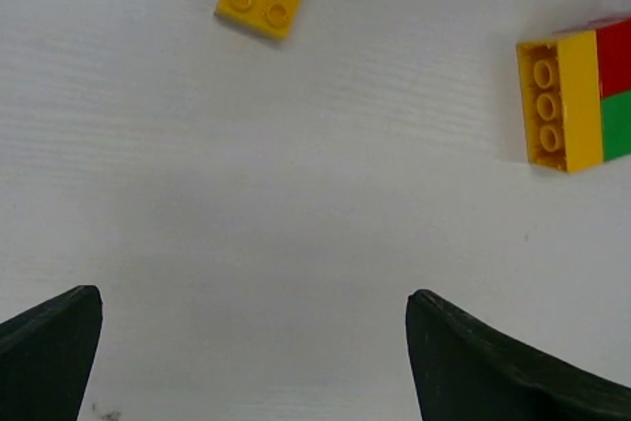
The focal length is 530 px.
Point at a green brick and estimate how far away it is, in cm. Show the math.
Location: (619, 107)
Edge pixels: (619, 94), (619, 156)
Span in the image = 156 - 94 = 62 px
True span: about 3.0 cm
Depth = focal length * true span / span in the image = 530 * 3.0 / 62 = 25.6 cm
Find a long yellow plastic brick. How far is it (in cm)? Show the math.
Location: (559, 71)
Edge pixels: (556, 36), (569, 171)
Span in the image = sqrt((569 - 556)^2 + (171 - 36)^2) = 136 px
True span: about 6.3 cm
Depth = focal length * true span / span in the image = 530 * 6.3 / 136 = 24.6 cm
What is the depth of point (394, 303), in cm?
29.3
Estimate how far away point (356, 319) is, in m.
0.29
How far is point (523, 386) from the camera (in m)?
0.08
